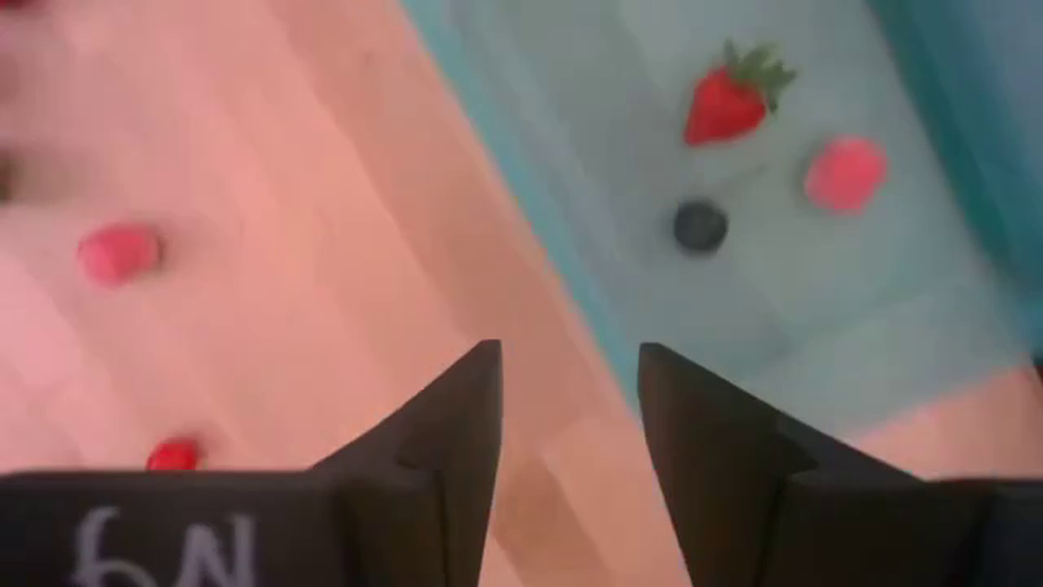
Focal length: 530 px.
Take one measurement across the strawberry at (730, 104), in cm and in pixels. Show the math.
True span: about 5.5 cm
Edges: (704, 143), (771, 47)
Span in the image = sqrt((771 - 704)^2 + (143 - 47)^2) = 117 px
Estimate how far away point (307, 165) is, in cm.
26.5
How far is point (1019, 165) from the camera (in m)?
0.218
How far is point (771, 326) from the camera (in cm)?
26.6
